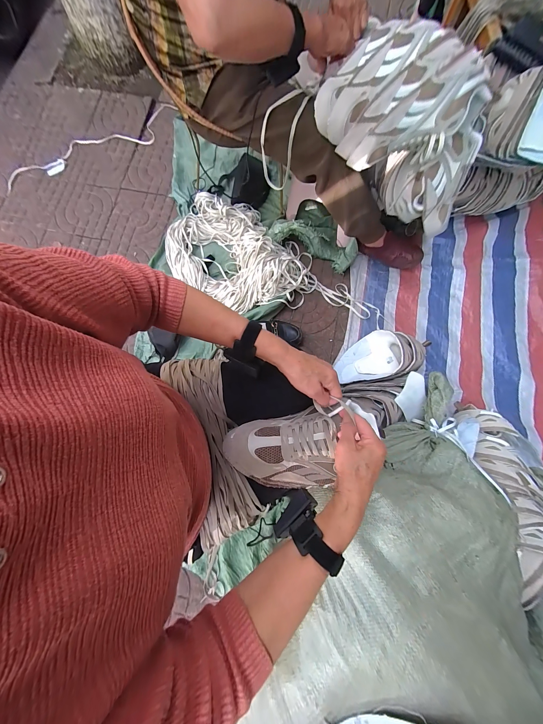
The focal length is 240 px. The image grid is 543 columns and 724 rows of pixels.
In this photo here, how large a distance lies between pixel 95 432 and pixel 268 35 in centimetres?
64.5

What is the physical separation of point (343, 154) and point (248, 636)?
81.3 cm

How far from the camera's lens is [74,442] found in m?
0.171

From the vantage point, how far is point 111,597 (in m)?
0.164

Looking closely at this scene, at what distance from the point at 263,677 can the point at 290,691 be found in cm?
28.2

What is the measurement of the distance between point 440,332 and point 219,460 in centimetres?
83.3

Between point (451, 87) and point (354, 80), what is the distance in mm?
168

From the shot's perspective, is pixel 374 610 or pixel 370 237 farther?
pixel 370 237

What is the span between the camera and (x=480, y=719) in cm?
33.4

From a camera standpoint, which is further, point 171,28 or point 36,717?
point 171,28

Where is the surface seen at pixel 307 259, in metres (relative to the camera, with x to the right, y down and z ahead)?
(0.138, -0.400, 0.928)

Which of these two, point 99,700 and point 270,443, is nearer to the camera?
point 99,700

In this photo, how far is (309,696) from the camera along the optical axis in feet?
1.260

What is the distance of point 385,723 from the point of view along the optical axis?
353 millimetres

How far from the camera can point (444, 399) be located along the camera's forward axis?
1.882 feet

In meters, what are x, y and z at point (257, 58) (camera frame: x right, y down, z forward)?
(-0.024, -0.545, 0.429)

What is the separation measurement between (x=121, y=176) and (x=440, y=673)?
1.665 metres

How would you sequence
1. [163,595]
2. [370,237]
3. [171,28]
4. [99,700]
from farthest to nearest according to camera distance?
[370,237], [171,28], [163,595], [99,700]

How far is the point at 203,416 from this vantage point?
0.415 meters

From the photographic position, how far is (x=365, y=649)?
380 millimetres

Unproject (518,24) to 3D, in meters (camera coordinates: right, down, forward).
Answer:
(0.659, -0.900, 0.639)

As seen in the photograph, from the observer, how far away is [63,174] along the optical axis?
989 millimetres

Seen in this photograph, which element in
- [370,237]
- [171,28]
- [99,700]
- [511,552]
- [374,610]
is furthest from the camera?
[370,237]
